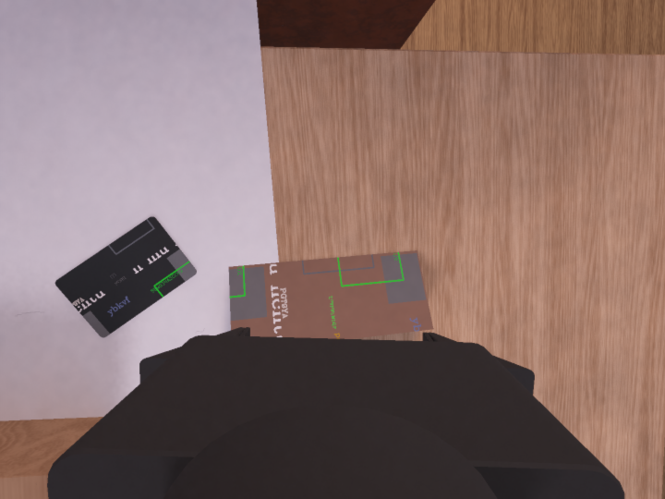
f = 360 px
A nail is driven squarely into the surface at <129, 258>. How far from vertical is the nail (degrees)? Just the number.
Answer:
0
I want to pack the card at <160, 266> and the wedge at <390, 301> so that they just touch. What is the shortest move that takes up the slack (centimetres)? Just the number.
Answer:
2.4
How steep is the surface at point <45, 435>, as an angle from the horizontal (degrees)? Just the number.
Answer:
90
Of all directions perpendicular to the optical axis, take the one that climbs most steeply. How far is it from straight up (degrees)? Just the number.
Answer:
80
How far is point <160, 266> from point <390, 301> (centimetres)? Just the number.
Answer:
17.9
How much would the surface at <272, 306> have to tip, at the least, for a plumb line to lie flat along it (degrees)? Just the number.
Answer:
66
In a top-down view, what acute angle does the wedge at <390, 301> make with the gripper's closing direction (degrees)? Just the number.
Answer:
5
